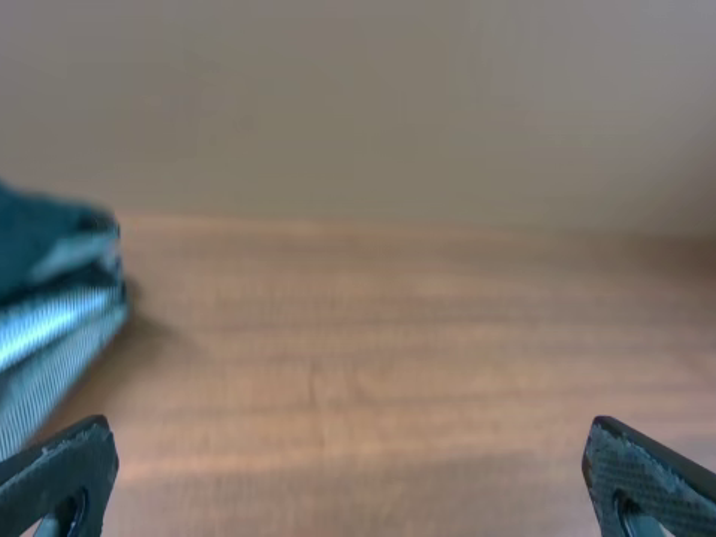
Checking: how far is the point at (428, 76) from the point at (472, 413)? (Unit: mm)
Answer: about 391 millimetres
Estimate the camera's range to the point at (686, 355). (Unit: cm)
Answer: about 48.1 centimetres
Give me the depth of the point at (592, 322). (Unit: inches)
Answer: about 20.1 inches
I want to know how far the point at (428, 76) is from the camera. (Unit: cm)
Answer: about 56.7 centimetres
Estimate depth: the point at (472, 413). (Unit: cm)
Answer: about 36.5 centimetres
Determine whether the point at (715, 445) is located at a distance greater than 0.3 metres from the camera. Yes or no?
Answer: yes
